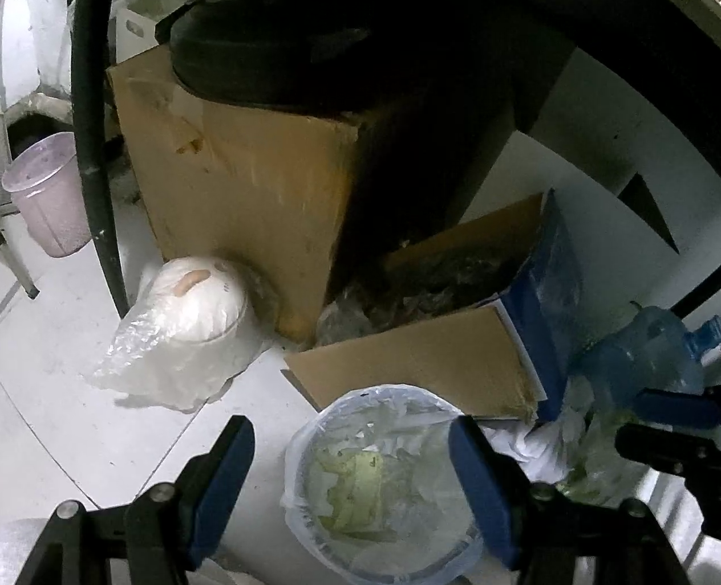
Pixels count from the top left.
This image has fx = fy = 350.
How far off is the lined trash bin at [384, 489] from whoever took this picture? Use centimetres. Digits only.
45.4

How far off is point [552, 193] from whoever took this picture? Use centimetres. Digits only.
43.0

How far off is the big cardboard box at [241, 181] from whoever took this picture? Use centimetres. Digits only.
42.2

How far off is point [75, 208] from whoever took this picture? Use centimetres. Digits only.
61.7

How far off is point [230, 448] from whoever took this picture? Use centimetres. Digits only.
9.1

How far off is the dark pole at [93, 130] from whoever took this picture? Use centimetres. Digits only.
30.1

